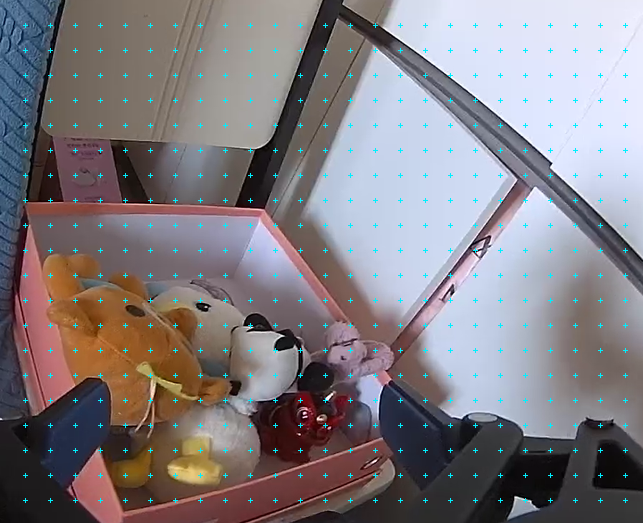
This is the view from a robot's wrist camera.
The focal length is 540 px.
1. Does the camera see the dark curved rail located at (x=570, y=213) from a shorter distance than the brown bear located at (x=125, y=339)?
no
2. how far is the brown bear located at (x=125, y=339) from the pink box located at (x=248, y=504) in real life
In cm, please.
17.0 cm
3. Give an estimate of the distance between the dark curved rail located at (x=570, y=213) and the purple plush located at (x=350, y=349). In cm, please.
26.3 cm
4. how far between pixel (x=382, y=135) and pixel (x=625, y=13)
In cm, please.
34.3 cm
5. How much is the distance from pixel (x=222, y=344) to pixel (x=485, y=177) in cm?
33.5 cm
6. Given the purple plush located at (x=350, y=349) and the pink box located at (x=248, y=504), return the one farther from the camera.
the purple plush
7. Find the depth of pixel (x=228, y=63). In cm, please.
56.7 cm
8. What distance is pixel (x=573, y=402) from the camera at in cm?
49.6 cm
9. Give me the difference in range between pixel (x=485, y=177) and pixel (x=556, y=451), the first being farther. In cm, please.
48.0 cm
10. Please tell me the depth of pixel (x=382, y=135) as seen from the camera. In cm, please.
67.0 cm
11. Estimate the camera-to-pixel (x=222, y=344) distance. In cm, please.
44.7 cm
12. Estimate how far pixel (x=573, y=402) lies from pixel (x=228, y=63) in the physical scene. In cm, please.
52.1 cm
